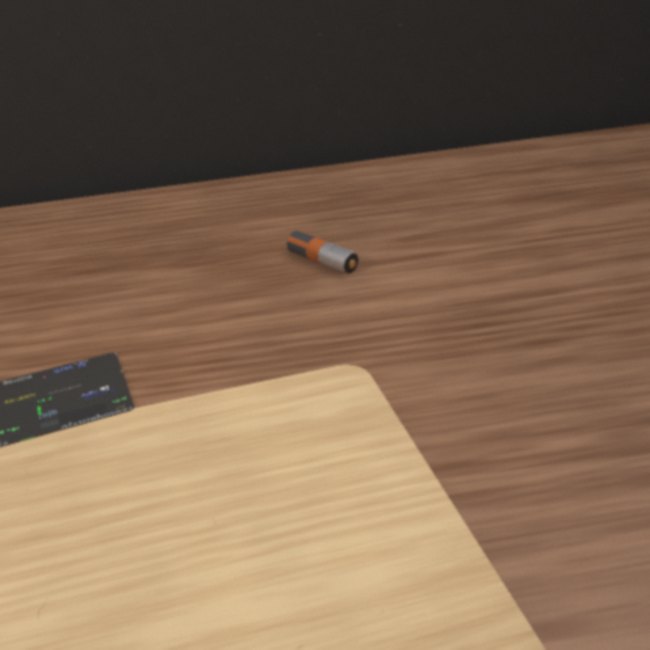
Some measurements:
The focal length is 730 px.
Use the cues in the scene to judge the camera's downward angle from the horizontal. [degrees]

32°

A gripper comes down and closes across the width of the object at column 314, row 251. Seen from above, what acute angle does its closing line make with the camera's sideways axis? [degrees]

45°

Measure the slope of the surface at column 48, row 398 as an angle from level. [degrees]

0°

